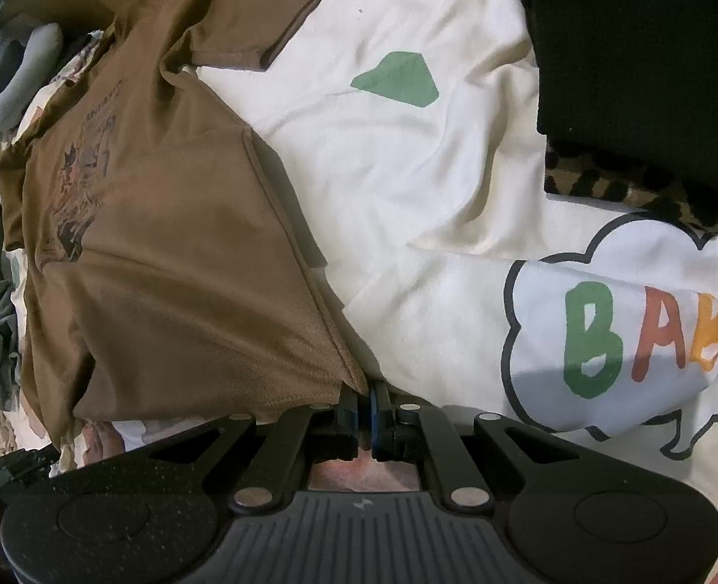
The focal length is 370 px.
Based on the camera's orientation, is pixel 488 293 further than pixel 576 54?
Yes

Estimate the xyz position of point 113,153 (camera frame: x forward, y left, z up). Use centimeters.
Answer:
(31.8, 26.9, 15.4)

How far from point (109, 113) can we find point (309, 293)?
0.404 meters

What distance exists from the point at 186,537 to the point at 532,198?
0.588 feet

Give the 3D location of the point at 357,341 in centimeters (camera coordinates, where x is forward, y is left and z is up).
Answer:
(17.5, 0.1, -2.4)

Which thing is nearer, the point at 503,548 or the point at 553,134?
the point at 503,548

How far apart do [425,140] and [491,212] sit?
54mm

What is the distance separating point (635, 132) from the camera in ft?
0.335

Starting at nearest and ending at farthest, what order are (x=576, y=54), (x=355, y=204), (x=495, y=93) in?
(x=576, y=54), (x=495, y=93), (x=355, y=204)

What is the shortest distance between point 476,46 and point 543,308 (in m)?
0.155

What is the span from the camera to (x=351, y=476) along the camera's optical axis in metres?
0.179

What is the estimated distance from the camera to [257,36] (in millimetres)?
246

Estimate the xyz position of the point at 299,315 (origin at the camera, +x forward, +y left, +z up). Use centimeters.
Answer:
(16.3, 2.7, -1.0)

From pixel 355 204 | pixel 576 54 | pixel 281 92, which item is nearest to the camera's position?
pixel 576 54

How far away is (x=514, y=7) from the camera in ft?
0.533

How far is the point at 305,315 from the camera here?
0.161 m

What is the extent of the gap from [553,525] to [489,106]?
181 mm

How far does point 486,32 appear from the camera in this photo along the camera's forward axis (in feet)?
0.563

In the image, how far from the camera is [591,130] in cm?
11.1

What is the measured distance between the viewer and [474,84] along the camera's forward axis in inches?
6.60

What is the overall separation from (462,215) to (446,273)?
0.029 metres

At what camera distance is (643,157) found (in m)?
0.103

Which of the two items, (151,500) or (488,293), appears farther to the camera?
(488,293)
